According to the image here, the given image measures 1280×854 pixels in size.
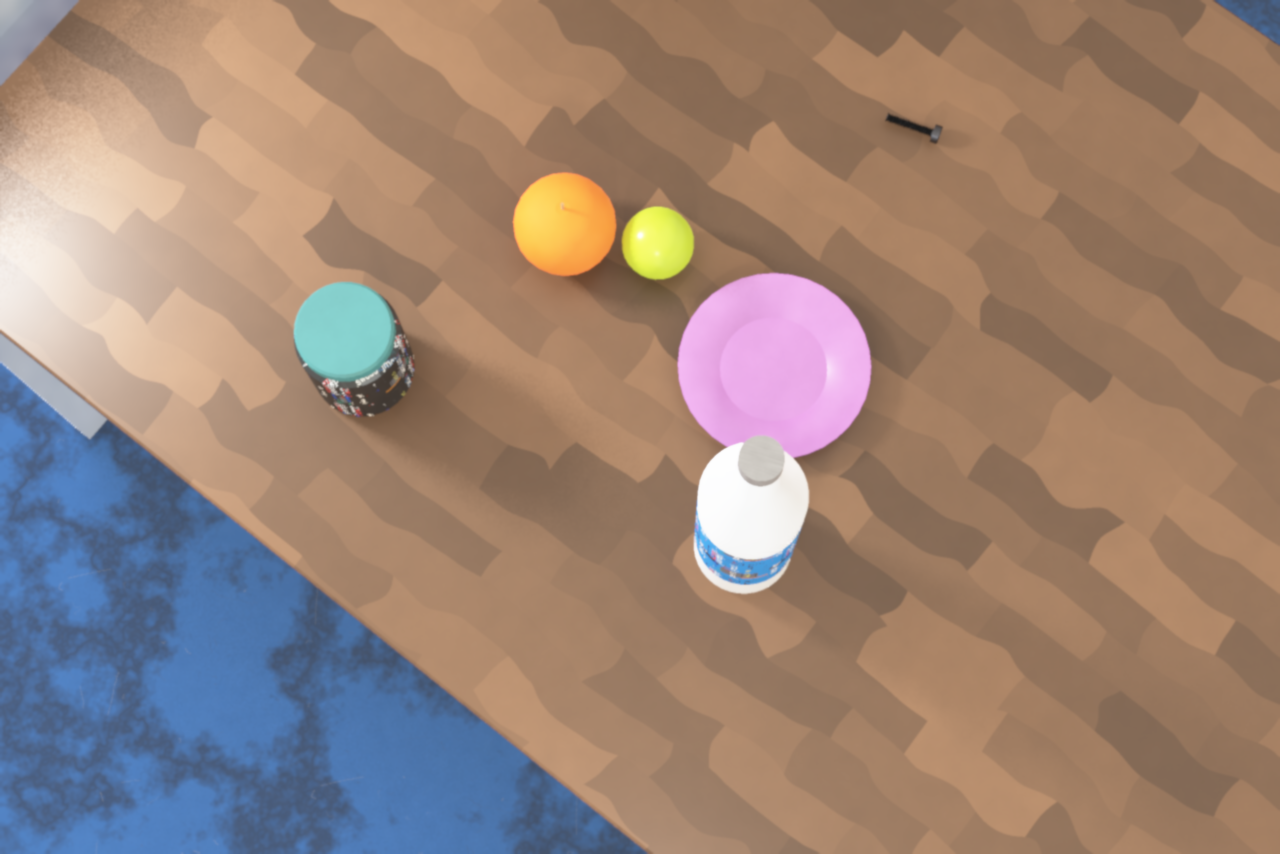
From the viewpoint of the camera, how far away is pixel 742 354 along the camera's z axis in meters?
1.649

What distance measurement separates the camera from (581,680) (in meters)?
1.593

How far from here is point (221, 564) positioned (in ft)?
8.018

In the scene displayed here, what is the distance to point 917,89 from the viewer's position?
1705mm

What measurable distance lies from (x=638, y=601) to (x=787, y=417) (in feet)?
0.611

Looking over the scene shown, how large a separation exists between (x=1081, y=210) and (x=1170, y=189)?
7.5 centimetres

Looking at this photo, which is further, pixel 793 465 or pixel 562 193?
pixel 562 193

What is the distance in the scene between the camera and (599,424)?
1.641 metres

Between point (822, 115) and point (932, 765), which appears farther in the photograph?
point (822, 115)

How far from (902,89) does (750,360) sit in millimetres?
264

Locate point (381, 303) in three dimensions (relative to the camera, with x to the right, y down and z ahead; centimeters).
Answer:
(-19.2, -9.2, 154.8)

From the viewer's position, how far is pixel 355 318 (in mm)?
1545

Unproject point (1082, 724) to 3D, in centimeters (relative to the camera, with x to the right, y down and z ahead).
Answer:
(33.6, 22.6, 158.1)

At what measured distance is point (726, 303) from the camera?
1.650 metres

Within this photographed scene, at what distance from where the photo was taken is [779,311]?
1.655 meters

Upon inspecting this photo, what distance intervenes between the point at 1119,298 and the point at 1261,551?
0.227m

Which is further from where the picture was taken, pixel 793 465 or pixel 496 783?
pixel 496 783
